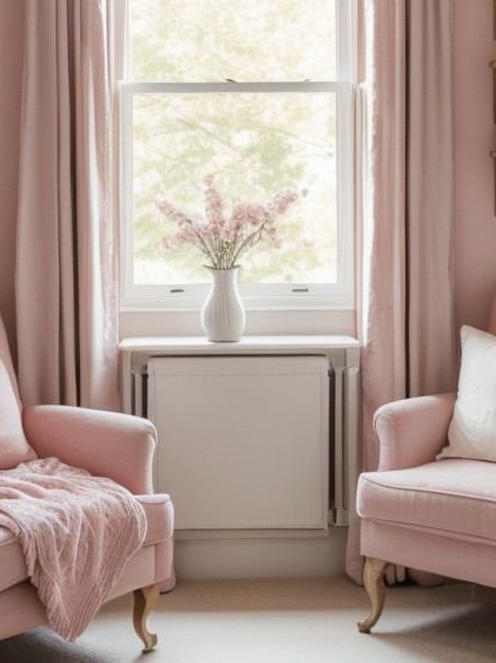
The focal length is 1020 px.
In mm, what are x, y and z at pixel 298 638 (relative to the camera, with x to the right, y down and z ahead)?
(140, 846, 2936)

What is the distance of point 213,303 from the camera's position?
3.27 m

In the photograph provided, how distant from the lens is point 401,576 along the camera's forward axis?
3.31 meters

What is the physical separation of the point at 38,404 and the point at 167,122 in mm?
1022

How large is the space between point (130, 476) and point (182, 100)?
129 centimetres

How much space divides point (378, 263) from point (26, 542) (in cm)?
143

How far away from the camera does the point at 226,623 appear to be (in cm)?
304

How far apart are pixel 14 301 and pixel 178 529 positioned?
0.91 meters

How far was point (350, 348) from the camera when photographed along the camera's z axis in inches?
129

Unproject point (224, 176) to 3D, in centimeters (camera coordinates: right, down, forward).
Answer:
(-8, -53, 343)

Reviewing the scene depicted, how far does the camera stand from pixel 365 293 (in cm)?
331

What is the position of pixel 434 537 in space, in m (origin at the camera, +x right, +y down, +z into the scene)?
(0.49, 0.54, 2.78)

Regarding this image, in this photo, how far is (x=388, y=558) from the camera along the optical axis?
113 inches

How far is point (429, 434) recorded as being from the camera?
305 cm

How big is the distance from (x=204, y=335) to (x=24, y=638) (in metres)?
1.09

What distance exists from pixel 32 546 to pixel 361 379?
4.24 feet

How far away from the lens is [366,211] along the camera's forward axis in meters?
3.30

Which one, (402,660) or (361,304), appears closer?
(402,660)

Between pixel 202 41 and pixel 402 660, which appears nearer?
pixel 402 660

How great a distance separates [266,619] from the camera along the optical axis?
3061 millimetres
